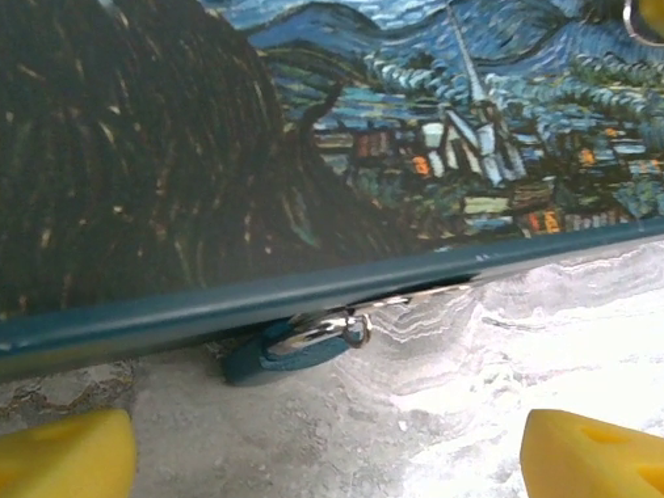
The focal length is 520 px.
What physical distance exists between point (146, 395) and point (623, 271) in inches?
7.23

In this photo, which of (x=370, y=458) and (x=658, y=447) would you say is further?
(x=370, y=458)

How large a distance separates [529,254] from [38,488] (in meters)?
0.073

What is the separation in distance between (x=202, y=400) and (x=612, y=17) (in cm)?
11.7

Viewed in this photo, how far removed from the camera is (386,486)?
135 millimetres

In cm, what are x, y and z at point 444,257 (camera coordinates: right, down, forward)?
(1.4, 0.1, 6.7)

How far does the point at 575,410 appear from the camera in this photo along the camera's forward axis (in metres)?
0.174

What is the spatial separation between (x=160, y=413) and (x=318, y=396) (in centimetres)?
4.0

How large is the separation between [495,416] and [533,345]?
0.098ft

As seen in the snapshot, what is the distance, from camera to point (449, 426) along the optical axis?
0.149 metres

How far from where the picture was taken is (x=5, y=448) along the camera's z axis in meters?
0.073

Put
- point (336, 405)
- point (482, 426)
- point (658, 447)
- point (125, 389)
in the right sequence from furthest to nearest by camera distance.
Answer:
point (482, 426) → point (336, 405) → point (125, 389) → point (658, 447)

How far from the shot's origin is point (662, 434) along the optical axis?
0.190 metres

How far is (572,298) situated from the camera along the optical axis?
0.189 m

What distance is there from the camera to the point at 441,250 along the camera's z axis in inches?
2.62

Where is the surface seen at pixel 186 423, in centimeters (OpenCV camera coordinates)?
(-3.3, 4.0, 11.6)

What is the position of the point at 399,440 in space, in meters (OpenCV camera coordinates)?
(0.018, 0.052, 0.140)

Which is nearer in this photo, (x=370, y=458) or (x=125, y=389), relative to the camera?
(x=125, y=389)

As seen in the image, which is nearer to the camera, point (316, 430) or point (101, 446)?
point (101, 446)

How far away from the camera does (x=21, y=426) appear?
0.101 m

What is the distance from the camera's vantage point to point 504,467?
154mm

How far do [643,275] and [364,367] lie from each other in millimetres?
138

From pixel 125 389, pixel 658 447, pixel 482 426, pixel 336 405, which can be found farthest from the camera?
pixel 482 426
